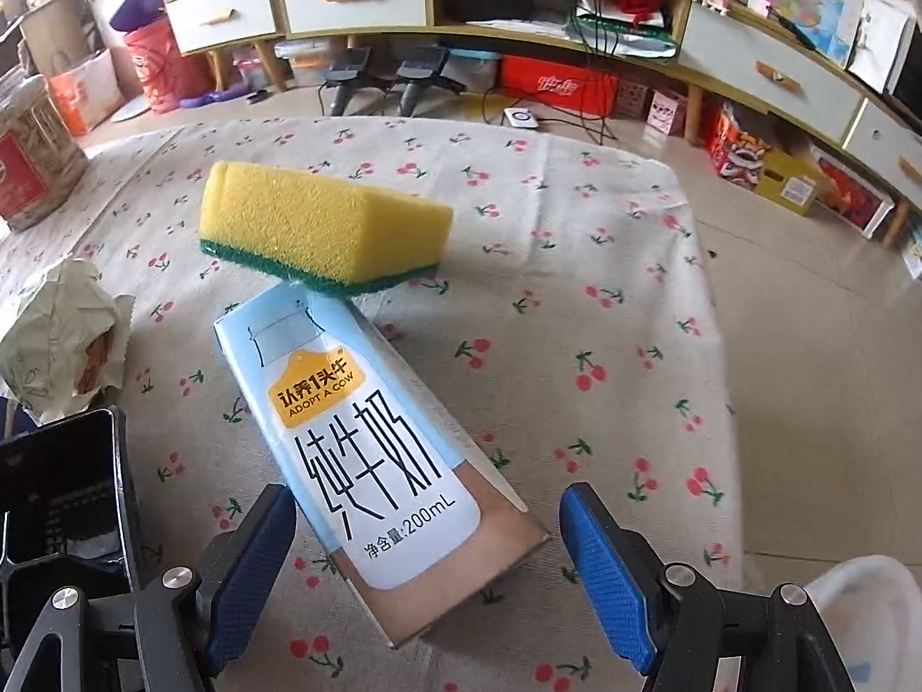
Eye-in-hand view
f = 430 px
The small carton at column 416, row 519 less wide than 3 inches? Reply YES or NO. YES.
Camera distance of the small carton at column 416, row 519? Close to 10.0 centimetres.
